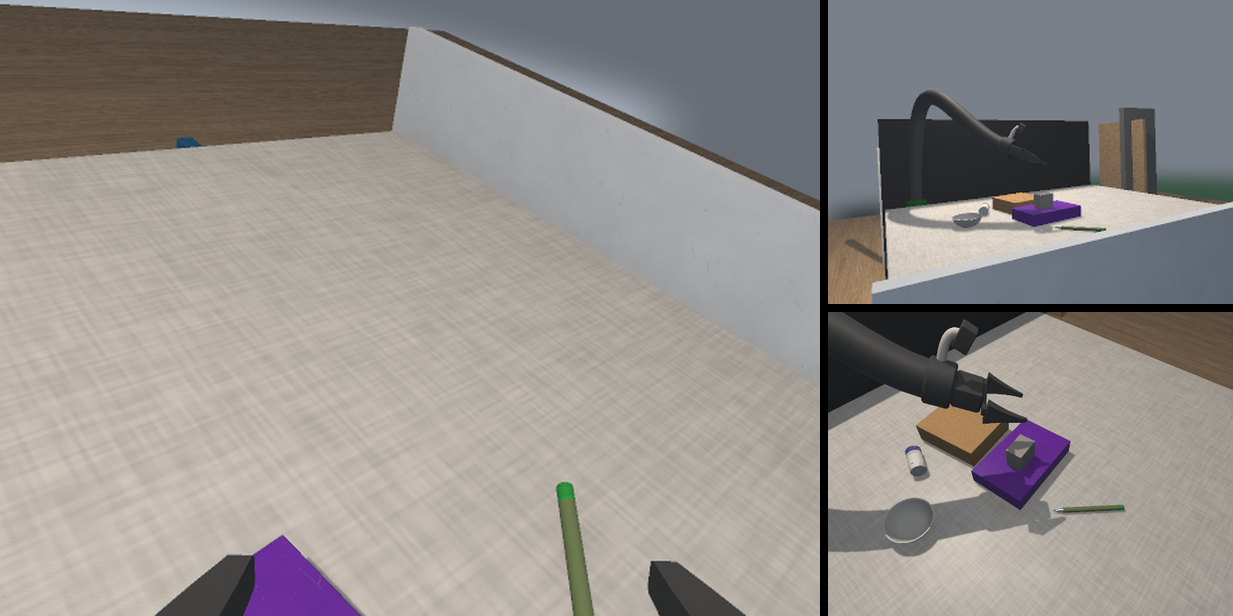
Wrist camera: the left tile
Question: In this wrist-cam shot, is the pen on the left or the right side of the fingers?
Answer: right

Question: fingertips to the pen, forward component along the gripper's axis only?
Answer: about 17.5 cm

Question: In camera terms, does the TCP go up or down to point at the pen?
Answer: down

